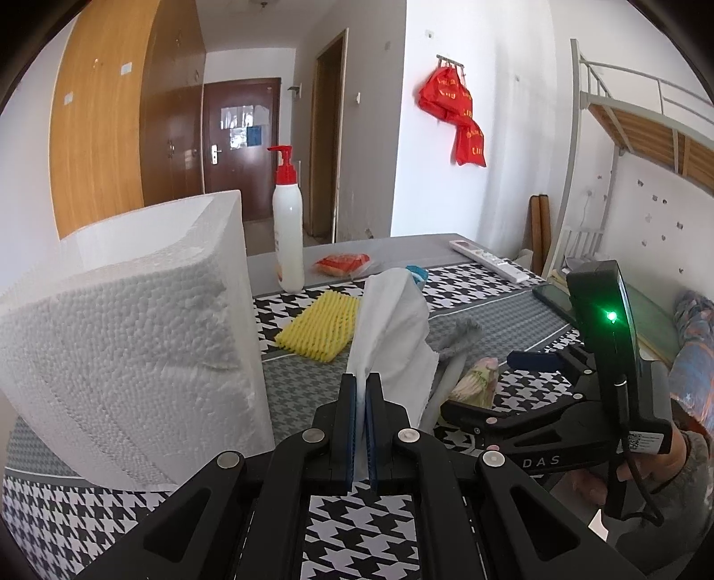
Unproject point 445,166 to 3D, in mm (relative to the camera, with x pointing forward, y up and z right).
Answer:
(1374, 831, 499)

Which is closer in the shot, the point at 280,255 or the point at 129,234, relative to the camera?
the point at 129,234

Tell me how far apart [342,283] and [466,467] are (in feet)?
1.167

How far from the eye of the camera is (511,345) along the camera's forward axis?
0.298m

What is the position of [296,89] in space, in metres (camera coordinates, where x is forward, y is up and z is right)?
(2.520, 2.735, -0.779)

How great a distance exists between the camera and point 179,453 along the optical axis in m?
0.111

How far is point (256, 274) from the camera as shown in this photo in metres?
0.420

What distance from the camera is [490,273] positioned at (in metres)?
0.476

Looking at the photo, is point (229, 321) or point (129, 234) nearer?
point (229, 321)

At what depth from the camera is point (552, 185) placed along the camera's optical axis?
183.0 cm

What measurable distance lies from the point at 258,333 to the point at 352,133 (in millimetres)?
1799

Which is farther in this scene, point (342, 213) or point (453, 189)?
point (342, 213)

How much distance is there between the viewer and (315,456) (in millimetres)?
72

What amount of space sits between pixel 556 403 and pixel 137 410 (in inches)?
8.99

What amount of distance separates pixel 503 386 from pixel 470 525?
0.780ft

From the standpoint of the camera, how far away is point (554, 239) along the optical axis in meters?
1.160

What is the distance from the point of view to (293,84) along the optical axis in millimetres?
2584
